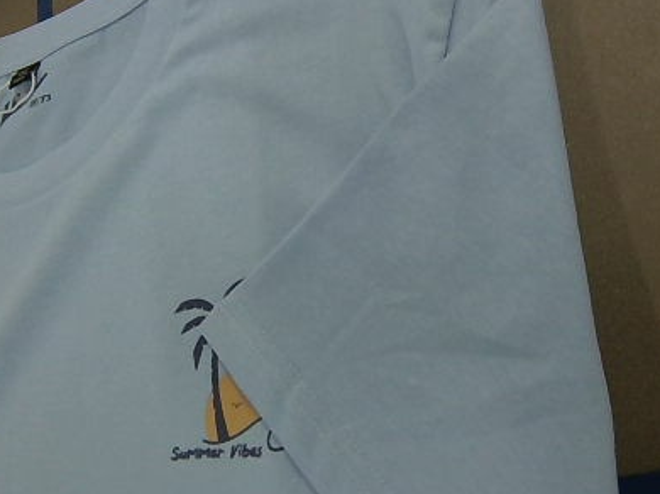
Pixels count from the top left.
front-most of the folded-in sleeve at x=432, y=300, pixel x=100, y=14 = The folded-in sleeve at x=432, y=300.
front-most of pixel x=488, y=236, the black neck label at x=17, y=80 = Pixel x=488, y=236.
front-most of pixel x=643, y=384, the T-shirt at x=127, y=217 = Pixel x=643, y=384.
